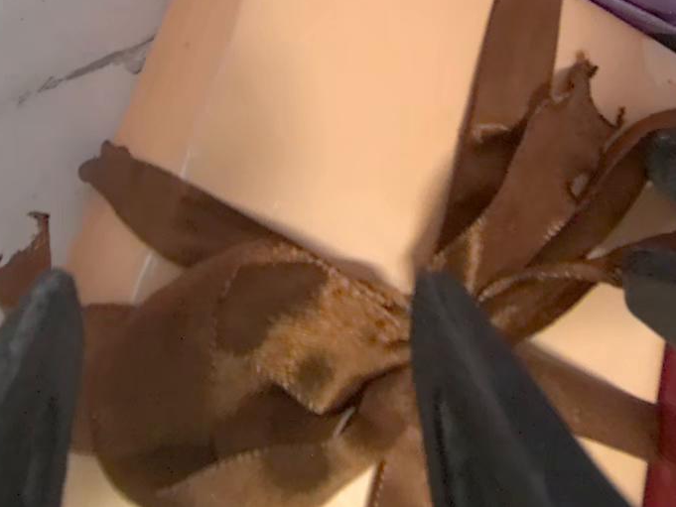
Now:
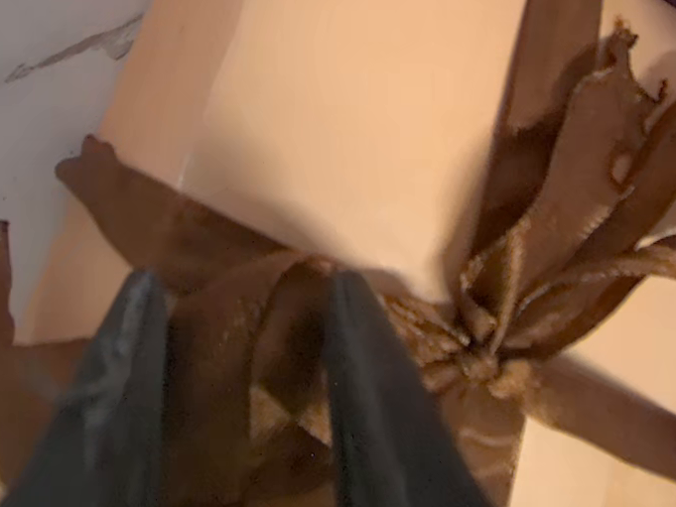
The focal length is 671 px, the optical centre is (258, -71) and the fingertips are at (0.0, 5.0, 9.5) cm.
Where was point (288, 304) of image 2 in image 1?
[251, 288]
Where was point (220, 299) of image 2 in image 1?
[212, 273]
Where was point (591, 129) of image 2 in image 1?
[550, 148]
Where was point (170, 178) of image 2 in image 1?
[175, 169]
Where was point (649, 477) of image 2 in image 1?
[609, 452]
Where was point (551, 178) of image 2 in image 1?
[509, 184]
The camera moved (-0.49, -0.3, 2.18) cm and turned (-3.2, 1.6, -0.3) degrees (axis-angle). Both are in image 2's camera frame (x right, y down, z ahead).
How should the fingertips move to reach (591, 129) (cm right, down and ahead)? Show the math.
Match in image 1: (550, 148)
Lens distortion: small
With the camera's turn undone = (550, 148) rotated by (3.2, -1.6, 0.3) degrees = (522, 106)
Parallax in x = 522 − 591 = -69 px
Pixels from centre = 522 − 258 = 264 px
Depth = (focal length × move right − pixels from centre × move ahead) / parallax = (671 × (-0.49) − 264 × 2.18) / (-69) = (-328.79 − 575.52) / (-69) = -904.31 / (-69) = 13.1 cm
Right of the camera ≈ 6.5 cm
Down from the camera ≈ 3.7 cm
From the fingertips = (right, down, depth) − fingertips = (6.5, 3.7, 13.1) − (0.0, 5.0, 9.5) = (6.5, -1.3, 3.6) cm
Between the fingers? no
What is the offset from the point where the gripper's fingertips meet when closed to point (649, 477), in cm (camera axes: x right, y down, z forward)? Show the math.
Match in image 1: (609, 452)
Lens distortion: small
With the camera's turn undone = (609, 452) rotated by (3.2, -1.6, 0.3) degrees = (570, 389)
Parallax in y = 389 − 477 = -88 px
Pixels from centre = 389 − (-71) = 460 px
Depth = (focal length × move down − pixels from centre × move ahead) / parallax = (671 × (-0.3) − 460 × 2.18) / (-88) = (-201.3 − 1002.8) / (-88) = -1204.1 / (-88) = 13.7 cm
Right of the camera ≈ 8.1 cm
Down from the camera ≈ 10.5 cm
From the fingertips = (right, down, depth) − fingertips = (8.1, 10.5, 13.7) − (0.0, 5.0, 9.5) = (8.1, 5.5, 4.2) cm
Between the fingers? no
